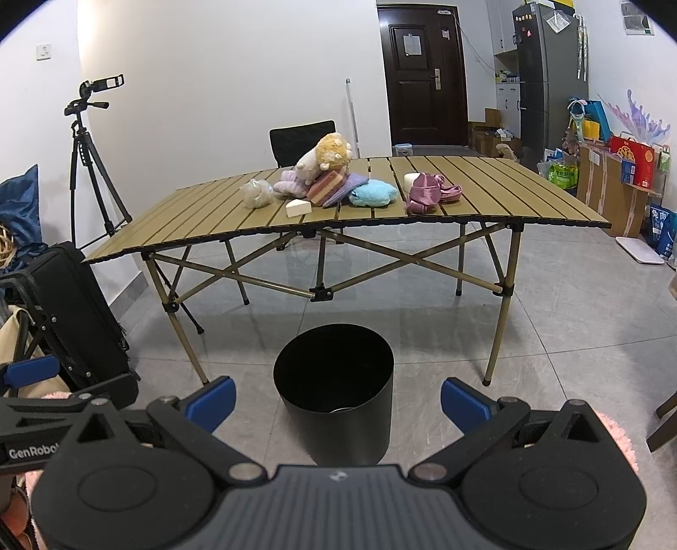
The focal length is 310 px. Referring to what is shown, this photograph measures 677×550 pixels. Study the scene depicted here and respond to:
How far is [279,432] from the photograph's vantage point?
0.746 m

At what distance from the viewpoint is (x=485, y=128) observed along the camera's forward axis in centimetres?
347.1

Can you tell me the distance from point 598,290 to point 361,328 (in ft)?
3.759

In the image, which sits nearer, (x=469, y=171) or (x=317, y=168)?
(x=317, y=168)

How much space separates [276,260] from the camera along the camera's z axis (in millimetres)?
1504

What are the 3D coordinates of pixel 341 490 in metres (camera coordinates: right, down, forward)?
(0.000, 0.034, 0.051)

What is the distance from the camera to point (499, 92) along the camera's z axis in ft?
10.332

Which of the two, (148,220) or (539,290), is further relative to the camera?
(539,290)

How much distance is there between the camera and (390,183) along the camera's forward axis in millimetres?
650

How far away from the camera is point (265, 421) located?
30.57 inches

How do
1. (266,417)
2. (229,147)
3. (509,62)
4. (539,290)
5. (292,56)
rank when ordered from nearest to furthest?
(266,417) < (539,290) < (292,56) < (229,147) < (509,62)

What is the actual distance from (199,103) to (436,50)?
3280 millimetres

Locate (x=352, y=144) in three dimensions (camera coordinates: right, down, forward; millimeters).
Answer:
(86, -1095, 1939)

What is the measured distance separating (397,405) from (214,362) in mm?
603

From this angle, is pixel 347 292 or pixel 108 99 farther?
pixel 108 99

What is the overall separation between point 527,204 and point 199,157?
2.269 metres

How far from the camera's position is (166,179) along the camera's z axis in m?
2.115

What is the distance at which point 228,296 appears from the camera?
1295mm

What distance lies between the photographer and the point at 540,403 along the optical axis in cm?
68.8

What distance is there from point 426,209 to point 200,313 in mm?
1038

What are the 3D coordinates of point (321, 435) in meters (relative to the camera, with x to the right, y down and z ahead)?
(-0.031, 0.229, 0.521)

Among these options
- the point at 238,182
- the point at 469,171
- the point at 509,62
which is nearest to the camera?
the point at 469,171

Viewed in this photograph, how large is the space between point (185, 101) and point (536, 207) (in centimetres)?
235.5
